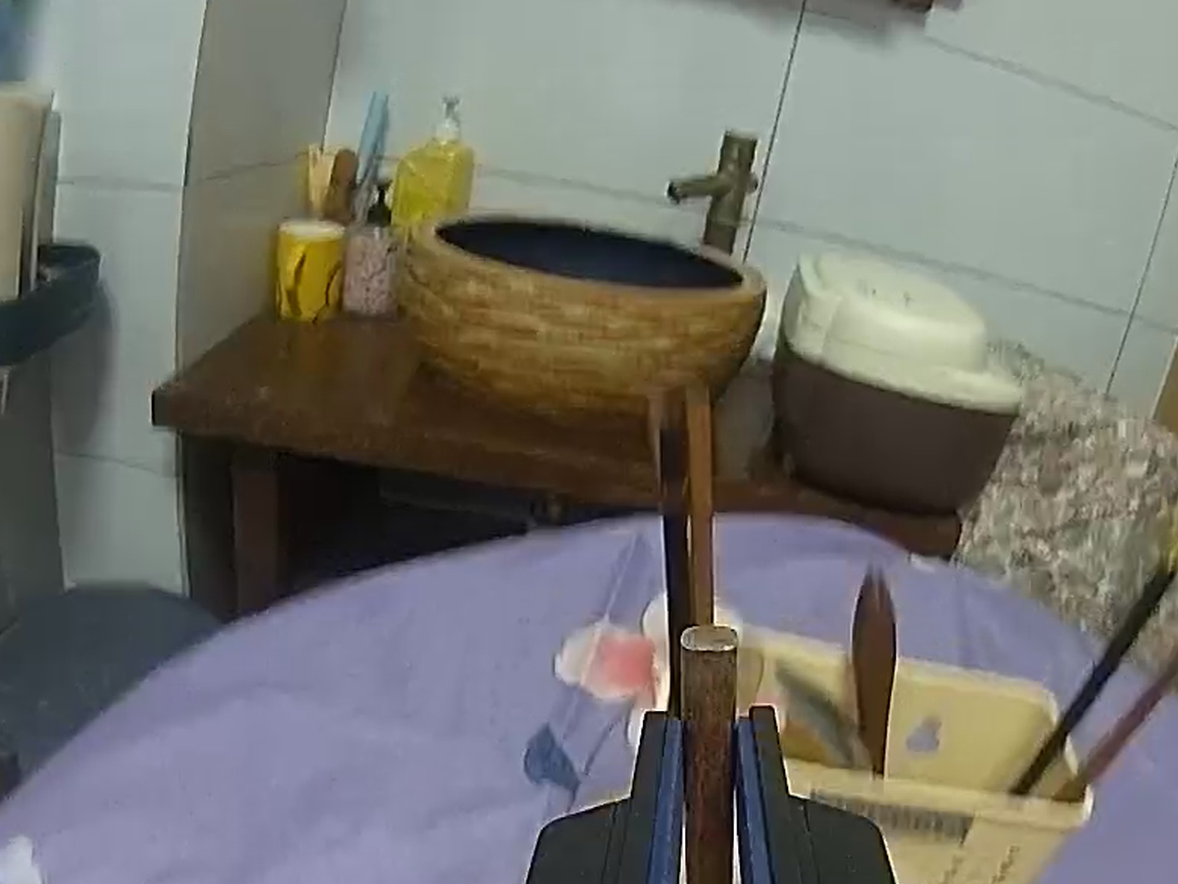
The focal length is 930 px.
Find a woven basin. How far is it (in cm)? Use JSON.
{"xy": [542, 314], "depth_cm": 79.5}
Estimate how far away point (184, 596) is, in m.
0.91
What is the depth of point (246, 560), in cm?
85.9
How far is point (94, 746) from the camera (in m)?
0.36
